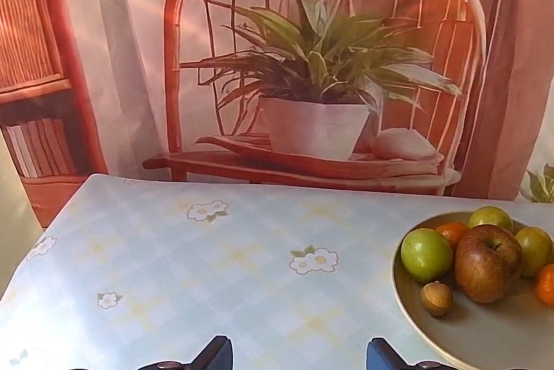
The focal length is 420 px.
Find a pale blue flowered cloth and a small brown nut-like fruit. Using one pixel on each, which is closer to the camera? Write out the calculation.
Pale blue flowered cloth: pixel (205, 272), depth ≈ 37.8 cm
Small brown nut-like fruit: pixel (436, 297), depth ≈ 31.8 cm
Comparison: 31.8 < 37.8
Closer: small brown nut-like fruit
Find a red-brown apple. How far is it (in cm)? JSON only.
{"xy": [487, 263], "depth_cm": 30.3}
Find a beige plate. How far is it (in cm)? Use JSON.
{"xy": [506, 344], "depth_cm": 30.5}
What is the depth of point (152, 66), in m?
0.489
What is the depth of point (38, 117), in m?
0.530
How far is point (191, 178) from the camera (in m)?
0.619
